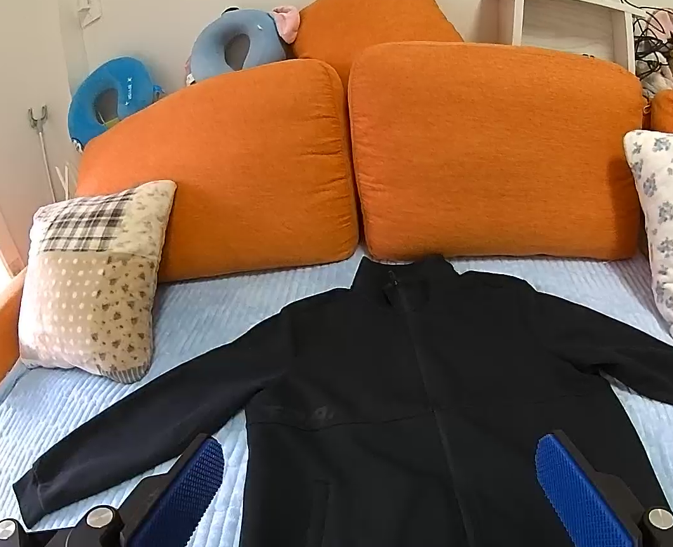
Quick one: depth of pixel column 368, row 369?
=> 54.6 cm from the camera.
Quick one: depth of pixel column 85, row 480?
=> 41.8 cm from the camera.
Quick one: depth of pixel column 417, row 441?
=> 42.5 cm from the camera.
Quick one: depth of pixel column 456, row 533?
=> 31.9 cm from the camera.
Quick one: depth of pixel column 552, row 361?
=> 49.5 cm from the camera.
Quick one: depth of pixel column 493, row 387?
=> 47.7 cm from the camera.
